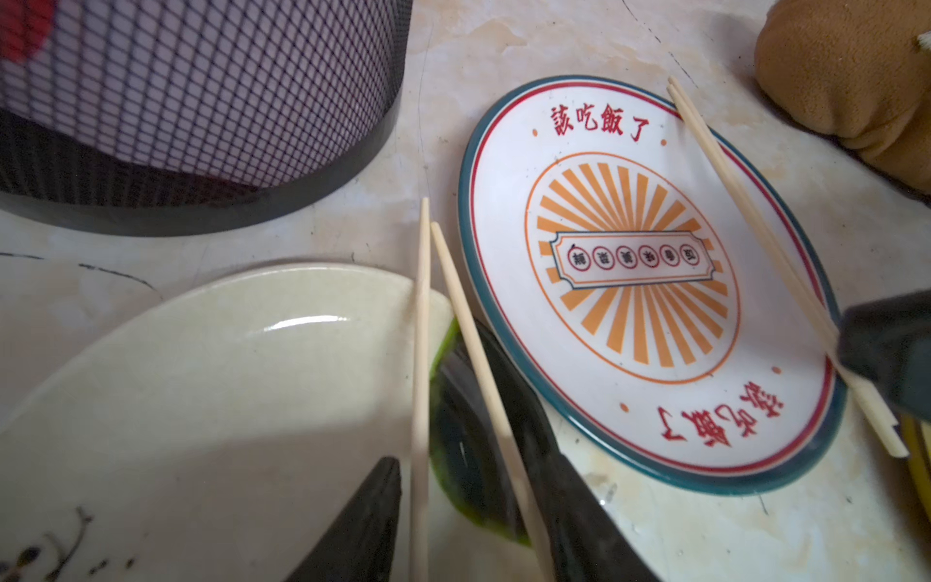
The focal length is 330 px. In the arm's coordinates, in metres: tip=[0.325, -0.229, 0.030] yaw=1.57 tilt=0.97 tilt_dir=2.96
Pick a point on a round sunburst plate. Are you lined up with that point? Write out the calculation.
Round sunburst plate: pixel (503, 212)
Where the gripper would land if lowered vertically: (458, 472)
Offset right in the picture: about 0.018 m
Offset up in the picture: about 0.101 m
Picture right, in the arm's axes = (cos(yaw), sin(yaw)) = (cos(1.57), sin(1.57)) = (0.001, 1.000)
Picture up, in the arm's axes = (-sin(yaw), cos(yaw)) = (-1.000, 0.001)
Move = offset right * picture right + offset up * picture up = 0.018 * (0.001, 1.000) + 0.101 * (-1.000, 0.001) = (-0.101, 0.018) m
Goal = tip + move = (0.325, -0.229) + (-0.101, 0.018) = (0.224, -0.211) m
Length of the move = sqrt((-0.101)^2 + 0.018^2) = 0.103 m
Lined up (within 0.02 m)? 0.103 >= 0.02, so no
